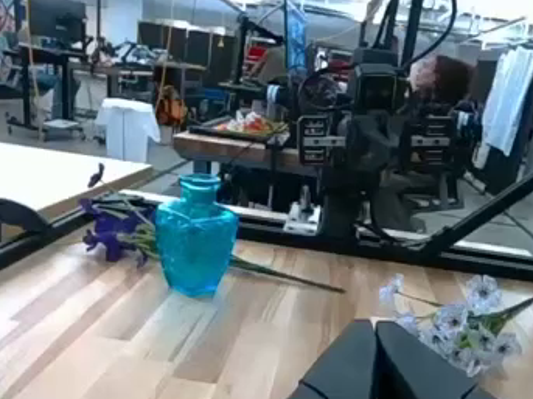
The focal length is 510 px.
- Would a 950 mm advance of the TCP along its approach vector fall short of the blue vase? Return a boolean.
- false
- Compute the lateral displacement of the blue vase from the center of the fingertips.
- It's 148 mm left.
